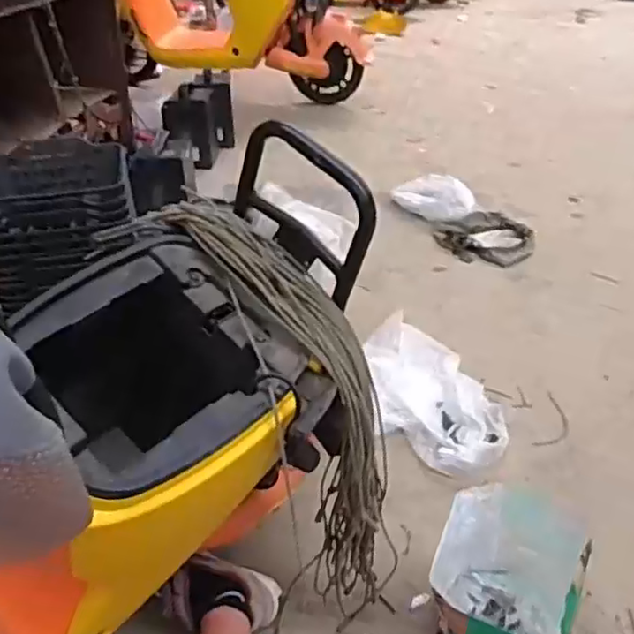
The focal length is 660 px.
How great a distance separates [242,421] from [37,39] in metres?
1.947

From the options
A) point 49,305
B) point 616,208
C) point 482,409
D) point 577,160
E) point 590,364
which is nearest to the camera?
point 49,305

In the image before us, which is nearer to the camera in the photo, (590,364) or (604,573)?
(604,573)

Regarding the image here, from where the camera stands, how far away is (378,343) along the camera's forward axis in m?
1.591

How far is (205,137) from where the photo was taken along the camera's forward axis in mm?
2569

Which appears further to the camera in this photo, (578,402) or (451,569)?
(578,402)

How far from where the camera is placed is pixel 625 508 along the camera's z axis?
1.179 meters

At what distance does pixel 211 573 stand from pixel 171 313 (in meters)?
0.429

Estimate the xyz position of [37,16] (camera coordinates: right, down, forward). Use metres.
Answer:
(-0.863, -0.922, 2.073)

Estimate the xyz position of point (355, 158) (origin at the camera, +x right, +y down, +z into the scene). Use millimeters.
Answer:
(156, -647, 2784)

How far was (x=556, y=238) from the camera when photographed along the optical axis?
2.069m

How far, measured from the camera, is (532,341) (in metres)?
1.652

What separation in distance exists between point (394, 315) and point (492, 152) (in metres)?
1.324

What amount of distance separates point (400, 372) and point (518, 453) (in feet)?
0.998

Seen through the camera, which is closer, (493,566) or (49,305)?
(49,305)

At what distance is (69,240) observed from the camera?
1355 millimetres

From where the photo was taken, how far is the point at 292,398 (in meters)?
0.689

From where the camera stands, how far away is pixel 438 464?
129.7 centimetres

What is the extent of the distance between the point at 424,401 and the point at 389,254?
2.161ft

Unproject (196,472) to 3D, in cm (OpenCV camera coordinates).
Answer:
(-11.5, 14.9, 61.5)

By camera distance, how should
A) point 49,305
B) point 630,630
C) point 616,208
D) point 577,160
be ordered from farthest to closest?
point 577,160 → point 616,208 → point 630,630 → point 49,305

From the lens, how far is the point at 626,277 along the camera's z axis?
78.47 inches

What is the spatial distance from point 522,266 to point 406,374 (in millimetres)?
683
